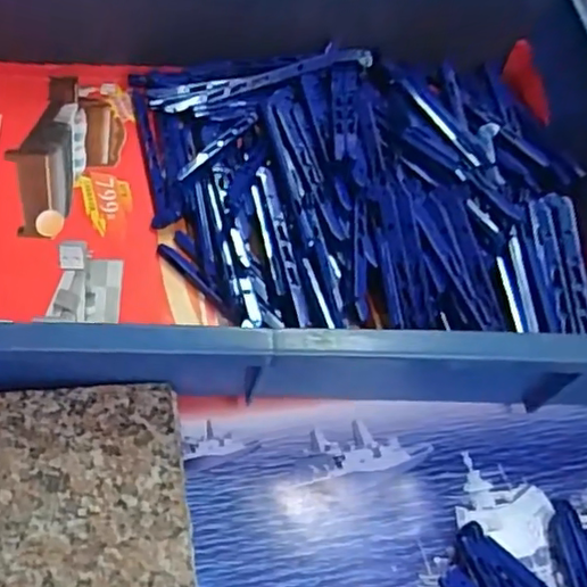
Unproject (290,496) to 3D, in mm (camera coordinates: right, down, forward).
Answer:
(-2, 104, 333)

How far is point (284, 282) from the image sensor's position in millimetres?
386

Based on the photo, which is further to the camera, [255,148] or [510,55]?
[510,55]

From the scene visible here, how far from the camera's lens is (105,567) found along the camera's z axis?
0.266 metres

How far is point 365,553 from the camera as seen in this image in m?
0.325

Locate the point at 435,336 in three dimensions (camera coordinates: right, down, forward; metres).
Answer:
(0.058, 0.021, 0.313)

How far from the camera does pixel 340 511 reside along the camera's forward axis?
335 millimetres

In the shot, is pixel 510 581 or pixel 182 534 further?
pixel 510 581

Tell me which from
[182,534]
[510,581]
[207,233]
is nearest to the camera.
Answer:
[182,534]

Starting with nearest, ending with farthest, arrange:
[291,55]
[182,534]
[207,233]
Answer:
[182,534] < [207,233] < [291,55]

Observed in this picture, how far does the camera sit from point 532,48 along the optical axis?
1.717ft

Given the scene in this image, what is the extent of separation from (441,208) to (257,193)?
10.6cm

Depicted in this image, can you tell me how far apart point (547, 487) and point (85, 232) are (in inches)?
11.52

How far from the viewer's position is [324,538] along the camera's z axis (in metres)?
0.324

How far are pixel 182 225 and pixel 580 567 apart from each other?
27.6 centimetres

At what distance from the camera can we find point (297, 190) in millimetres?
421

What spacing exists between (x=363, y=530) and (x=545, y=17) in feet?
1.190

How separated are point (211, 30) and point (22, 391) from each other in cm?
28.9

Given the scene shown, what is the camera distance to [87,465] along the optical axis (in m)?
0.292

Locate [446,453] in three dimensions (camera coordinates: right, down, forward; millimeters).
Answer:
(76, 86, 367)

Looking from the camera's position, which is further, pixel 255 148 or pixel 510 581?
pixel 255 148

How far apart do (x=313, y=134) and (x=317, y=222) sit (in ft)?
0.236

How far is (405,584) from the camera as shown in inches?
12.60
